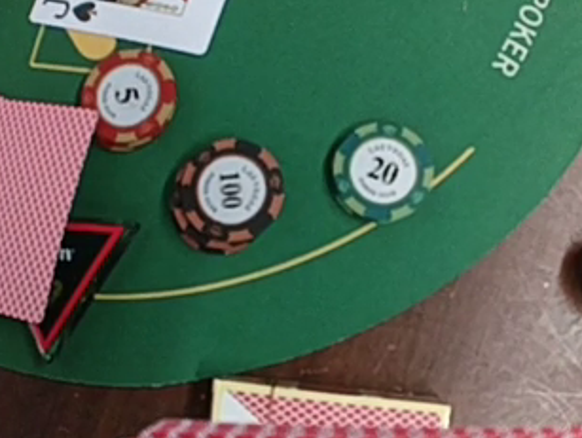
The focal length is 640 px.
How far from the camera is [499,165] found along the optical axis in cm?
25.6

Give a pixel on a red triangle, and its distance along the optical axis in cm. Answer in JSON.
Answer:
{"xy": [78, 283], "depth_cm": 24.5}

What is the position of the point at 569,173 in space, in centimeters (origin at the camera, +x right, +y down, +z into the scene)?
(11.9, -2.2, 25.7)

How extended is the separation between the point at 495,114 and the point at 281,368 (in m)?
0.139

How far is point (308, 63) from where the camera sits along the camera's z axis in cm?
26.4

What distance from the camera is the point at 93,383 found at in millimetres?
252

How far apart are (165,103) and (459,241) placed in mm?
132

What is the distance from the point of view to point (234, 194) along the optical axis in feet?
0.800

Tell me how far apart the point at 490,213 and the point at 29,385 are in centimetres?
20.9

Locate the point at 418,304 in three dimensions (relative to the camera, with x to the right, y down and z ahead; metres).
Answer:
(0.051, 0.034, 0.252)

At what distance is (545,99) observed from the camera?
0.259 meters

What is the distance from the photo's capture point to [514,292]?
252 mm

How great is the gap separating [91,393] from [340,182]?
0.441 feet

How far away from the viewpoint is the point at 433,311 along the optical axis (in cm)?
25.2

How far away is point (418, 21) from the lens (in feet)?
0.869
